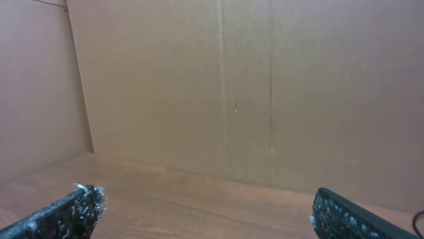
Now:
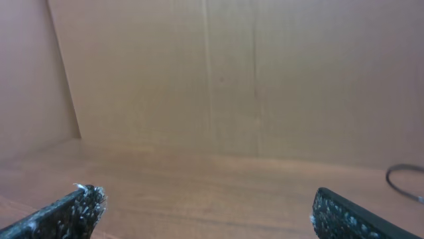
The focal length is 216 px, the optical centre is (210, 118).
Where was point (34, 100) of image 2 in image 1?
[51, 115]
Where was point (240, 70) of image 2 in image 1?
[255, 98]
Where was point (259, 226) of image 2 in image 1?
out of view
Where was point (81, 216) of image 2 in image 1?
on the gripper
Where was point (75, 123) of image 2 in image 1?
[89, 137]
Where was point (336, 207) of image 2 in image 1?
on the gripper
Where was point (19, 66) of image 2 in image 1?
[40, 82]
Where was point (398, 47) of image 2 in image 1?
out of view
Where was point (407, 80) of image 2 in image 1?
out of view
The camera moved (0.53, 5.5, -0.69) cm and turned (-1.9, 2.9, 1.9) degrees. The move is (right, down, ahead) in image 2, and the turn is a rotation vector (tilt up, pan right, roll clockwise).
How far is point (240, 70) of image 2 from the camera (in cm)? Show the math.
Same point in image 1: (255, 98)
Lens distortion: small
Corrected for the turn = (255, 98) rotated by (1.9, -2.9, -1.9) degrees = (243, 90)
Disparity in y = 90 − 70 = 20 px
Pixels from centre = 90 − 118 = -28 px
Depth = (focal length × move down − pixels from centre × move ahead) / disparity = (216 × 5.5 − (-28) × (-0.69)) / 20 = (1188 − 19.32) / 20 = 1168.68 / 20 = 58.4 cm
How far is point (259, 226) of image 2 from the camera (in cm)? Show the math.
Same point in image 1: out of view, so can't triangulate
Depth by eye ≈ 37.3 cm
